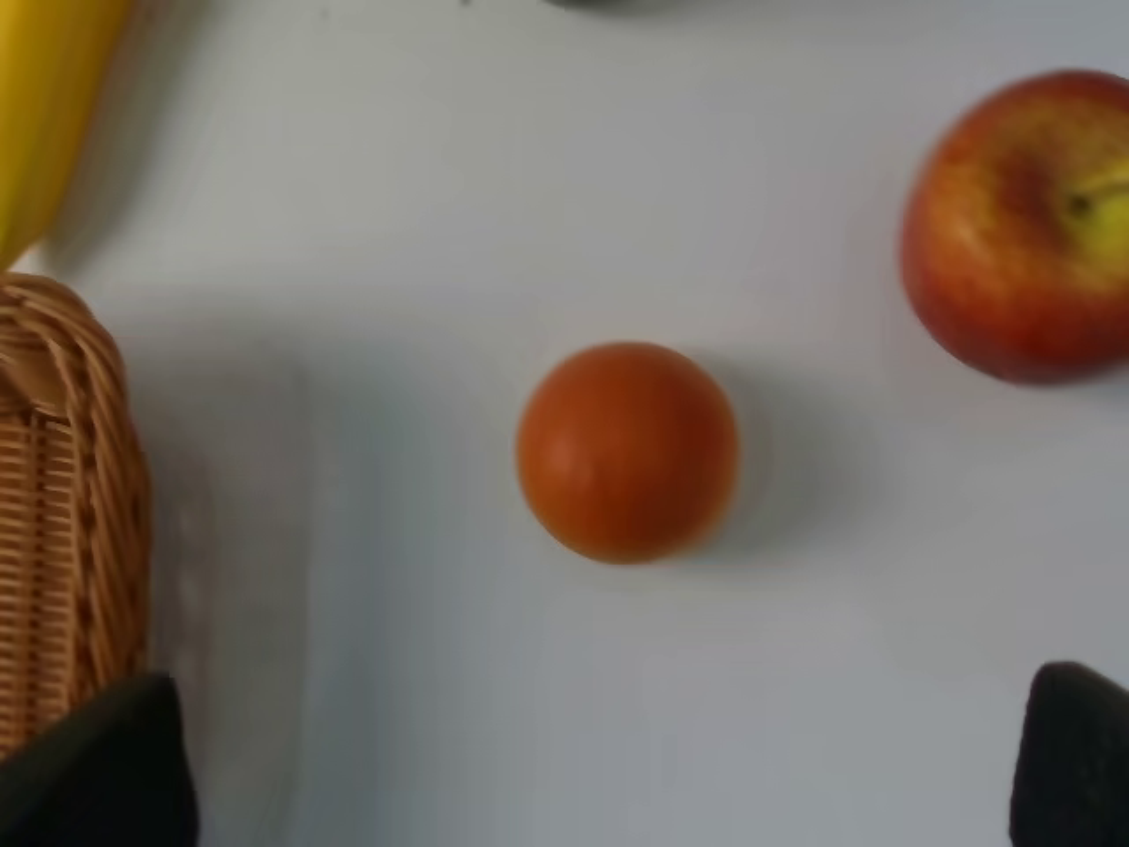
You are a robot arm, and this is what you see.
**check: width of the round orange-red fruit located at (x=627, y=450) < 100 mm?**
Yes

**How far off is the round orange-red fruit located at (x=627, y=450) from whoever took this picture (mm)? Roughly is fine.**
Approximately 315 mm

